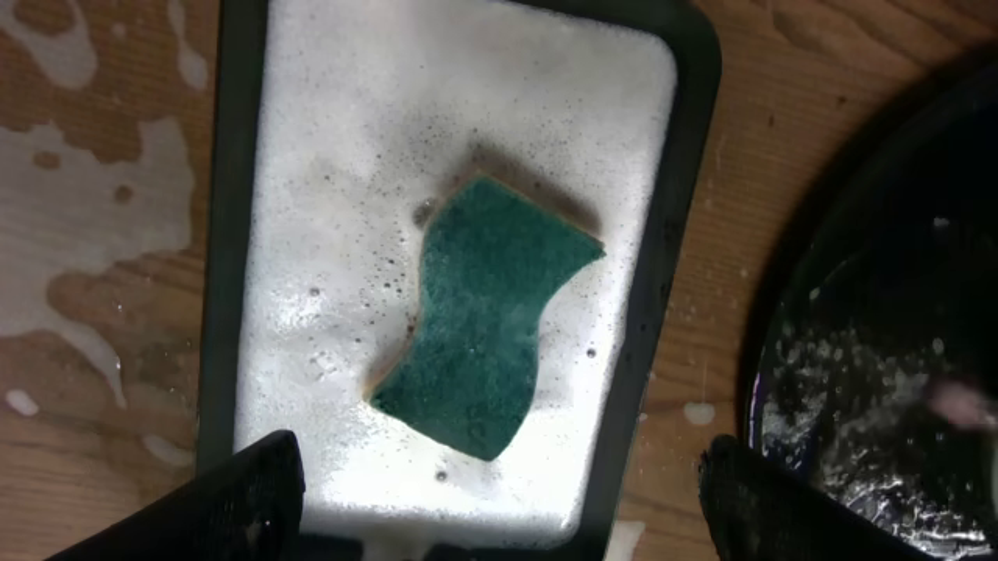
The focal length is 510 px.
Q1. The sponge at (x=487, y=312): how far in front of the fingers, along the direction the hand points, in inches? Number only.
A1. 4.9

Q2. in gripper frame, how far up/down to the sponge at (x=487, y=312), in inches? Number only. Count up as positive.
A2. -1.5

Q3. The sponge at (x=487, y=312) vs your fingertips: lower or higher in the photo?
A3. higher

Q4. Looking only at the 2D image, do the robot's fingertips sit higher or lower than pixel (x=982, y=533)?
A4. higher

